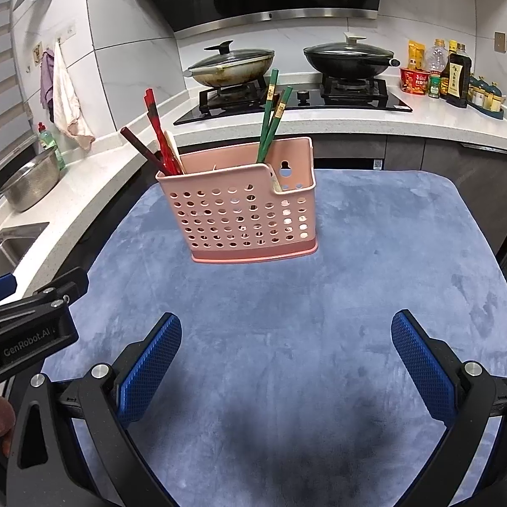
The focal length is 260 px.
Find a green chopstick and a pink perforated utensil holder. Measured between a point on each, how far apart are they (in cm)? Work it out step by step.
Green chopstick: pixel (275, 72), depth ≈ 24.7 cm
Pink perforated utensil holder: pixel (230, 213), depth ≈ 30.5 cm
Difference across the image ≈ 16.4 cm
Depth difference = 30.5 − 24.7 = 5.8 cm
Distance = √(difference across the image² + depth difference²) = √(16.4² + 5.8²) = 17.4 cm
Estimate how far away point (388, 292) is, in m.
0.303
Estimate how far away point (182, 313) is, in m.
0.310
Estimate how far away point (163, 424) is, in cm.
20.7
